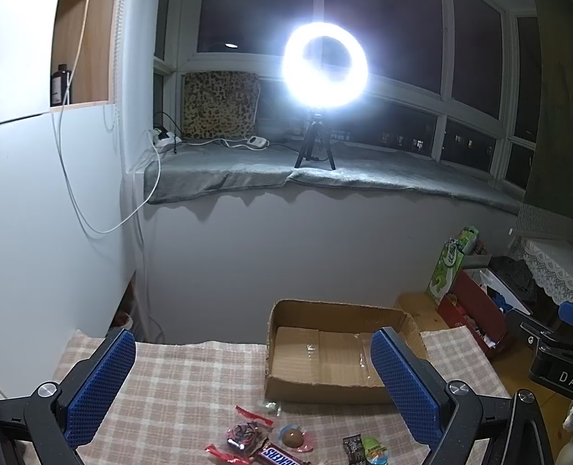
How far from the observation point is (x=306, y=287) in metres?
0.946

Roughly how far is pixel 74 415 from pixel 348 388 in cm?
35.4

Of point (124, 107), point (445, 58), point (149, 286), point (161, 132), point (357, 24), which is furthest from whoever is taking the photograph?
point (445, 58)

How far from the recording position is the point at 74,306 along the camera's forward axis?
41.4cm

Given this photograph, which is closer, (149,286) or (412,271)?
(149,286)

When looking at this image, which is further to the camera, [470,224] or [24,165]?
[470,224]

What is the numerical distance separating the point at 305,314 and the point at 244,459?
278mm

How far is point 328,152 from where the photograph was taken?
86.1 cm

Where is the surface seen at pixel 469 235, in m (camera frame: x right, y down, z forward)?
(0.702, 0.003, 0.910)

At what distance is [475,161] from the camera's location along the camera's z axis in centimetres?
172.0

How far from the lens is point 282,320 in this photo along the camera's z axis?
1.617 ft

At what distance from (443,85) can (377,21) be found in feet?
1.915

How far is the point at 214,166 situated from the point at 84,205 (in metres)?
0.379

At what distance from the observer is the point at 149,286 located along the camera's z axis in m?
0.845

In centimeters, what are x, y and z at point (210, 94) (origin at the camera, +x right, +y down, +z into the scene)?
(-35.1, -68.1, 121.7)

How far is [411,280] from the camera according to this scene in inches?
40.39

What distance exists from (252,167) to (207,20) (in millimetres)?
1020

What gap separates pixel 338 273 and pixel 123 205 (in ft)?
2.335

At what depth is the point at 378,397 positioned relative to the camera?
1.142 ft

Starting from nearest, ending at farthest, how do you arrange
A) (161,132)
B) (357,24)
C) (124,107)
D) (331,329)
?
(331,329) < (124,107) < (161,132) < (357,24)

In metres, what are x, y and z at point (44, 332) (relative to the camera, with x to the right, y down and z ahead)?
(-0.383, 0.157, 0.301)

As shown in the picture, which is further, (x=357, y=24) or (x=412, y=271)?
(x=357, y=24)

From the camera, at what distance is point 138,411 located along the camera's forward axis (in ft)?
0.975
